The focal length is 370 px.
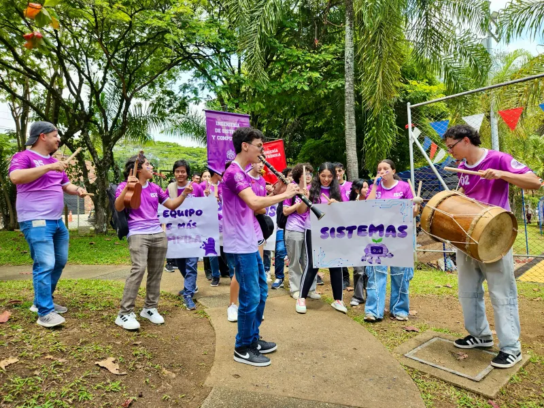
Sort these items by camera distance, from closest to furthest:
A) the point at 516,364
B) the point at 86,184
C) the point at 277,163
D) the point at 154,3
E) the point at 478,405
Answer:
the point at 478,405 < the point at 516,364 < the point at 277,163 < the point at 154,3 < the point at 86,184

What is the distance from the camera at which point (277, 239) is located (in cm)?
630

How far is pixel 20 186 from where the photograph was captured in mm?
3615

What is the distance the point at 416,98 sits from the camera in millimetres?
14172

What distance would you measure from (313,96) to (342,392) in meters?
11.3

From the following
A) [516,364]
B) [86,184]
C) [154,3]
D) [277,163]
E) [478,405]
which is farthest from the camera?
[86,184]

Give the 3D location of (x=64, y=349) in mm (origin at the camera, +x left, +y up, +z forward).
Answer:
(1722, -1203, 3088)

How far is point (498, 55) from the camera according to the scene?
16812 mm

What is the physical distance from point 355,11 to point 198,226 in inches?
276

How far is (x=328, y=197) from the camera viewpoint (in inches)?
193

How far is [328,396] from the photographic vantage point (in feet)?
9.02

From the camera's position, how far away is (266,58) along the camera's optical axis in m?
12.0

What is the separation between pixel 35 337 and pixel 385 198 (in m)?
3.83

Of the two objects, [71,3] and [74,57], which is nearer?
[71,3]

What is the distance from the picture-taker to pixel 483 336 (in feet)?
11.7

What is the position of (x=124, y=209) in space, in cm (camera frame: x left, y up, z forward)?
(154, -5, 389)

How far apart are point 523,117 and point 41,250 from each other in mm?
9112

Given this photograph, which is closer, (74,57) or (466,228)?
(466,228)

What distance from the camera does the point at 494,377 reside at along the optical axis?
3041 mm

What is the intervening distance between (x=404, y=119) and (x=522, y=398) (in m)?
14.1

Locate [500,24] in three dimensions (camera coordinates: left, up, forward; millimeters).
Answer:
(-5200, 4099, 8492)

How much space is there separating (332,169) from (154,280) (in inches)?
102
